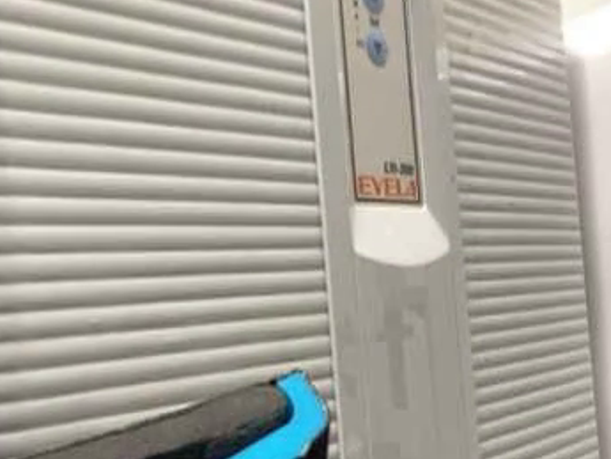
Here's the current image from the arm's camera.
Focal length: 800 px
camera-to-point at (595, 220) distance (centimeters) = 39.2
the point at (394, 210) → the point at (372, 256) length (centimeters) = 2.3
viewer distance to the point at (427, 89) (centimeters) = 31.8
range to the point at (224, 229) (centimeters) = 24.1
